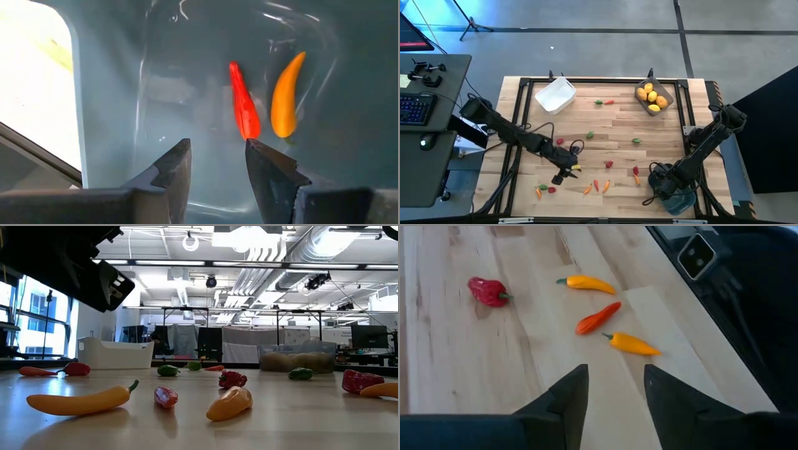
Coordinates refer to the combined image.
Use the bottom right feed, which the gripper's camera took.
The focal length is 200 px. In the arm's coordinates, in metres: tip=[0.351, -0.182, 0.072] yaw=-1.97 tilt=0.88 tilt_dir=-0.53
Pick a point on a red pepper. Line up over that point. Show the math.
Red pepper: pixel (487, 291)
Where the gripper would land: (597, 406)
Error right in the image ≈ -0.113 m
Error up in the image ≈ 0.100 m
Image right, in the arm's axes = (cos(yaw), sin(yaw)) = (cos(-1.97), sin(-1.97)) = (-0.389, -0.921)
Image up, in the arm's axes = (-sin(yaw), cos(yaw)) = (0.921, -0.389)
Move = error right × image right + error up × image up = -0.113 × (-0.389, -0.921) + 0.100 × (0.921, -0.389) = (0.136, 0.065) m
Goal = tip + move = (0.351, -0.182) + (0.136, 0.065) = (0.487, -0.117) m
Distance to move = √(0.136² + 0.065²) = 0.151 m
Lined up before moving (within 0.02 m)? 0.151 ≥ 0.02, so no
